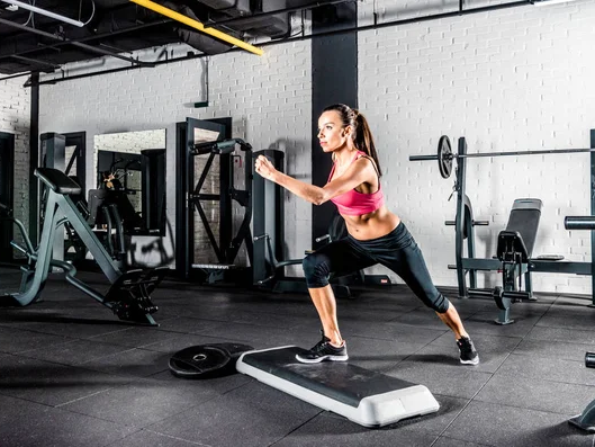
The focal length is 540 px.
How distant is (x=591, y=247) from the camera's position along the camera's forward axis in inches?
210

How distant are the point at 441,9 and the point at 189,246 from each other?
4.23 metres

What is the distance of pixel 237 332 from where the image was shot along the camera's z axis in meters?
3.99

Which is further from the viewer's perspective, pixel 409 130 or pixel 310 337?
pixel 409 130

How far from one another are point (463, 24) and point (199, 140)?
4013 mm

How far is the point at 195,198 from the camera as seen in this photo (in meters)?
7.15

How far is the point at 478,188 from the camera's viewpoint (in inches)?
239

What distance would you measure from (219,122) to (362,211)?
212 inches

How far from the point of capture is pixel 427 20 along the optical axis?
6318 mm

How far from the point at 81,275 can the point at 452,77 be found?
5717 mm

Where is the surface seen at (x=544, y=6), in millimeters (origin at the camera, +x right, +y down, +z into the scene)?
(2639, -2315, 5737)

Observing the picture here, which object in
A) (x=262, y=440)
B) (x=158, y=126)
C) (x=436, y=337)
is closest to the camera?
(x=262, y=440)

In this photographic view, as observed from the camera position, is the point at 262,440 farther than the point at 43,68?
No

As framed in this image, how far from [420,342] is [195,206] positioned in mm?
4289

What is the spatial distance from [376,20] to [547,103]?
7.34ft

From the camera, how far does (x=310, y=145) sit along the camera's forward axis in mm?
7061

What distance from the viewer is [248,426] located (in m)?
2.16

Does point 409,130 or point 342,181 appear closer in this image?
point 342,181

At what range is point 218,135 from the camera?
7.70 m

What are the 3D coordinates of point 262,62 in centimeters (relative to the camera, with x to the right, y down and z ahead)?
(-48, -221, 743)

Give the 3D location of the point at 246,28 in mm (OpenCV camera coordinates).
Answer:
(-630, -2422, 6729)

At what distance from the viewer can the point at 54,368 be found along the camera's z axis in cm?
303

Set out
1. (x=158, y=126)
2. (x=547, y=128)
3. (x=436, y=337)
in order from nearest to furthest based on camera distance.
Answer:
(x=436, y=337) → (x=547, y=128) → (x=158, y=126)
